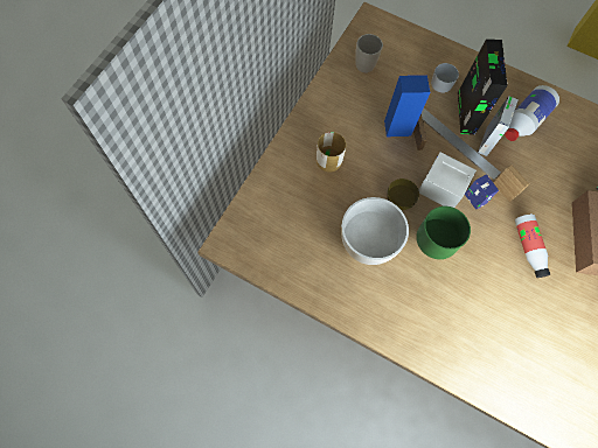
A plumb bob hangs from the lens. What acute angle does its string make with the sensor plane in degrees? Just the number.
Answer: 69
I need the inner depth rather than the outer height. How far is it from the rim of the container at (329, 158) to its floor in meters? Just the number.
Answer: 0.07
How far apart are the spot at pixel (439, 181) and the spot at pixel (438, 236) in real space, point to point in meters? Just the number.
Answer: 0.13
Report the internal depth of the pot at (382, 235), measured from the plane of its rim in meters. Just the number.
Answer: 0.06
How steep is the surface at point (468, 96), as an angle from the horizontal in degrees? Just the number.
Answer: 90
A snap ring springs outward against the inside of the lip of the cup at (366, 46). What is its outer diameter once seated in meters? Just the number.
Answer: 0.06
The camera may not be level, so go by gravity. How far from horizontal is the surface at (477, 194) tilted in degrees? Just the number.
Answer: 89
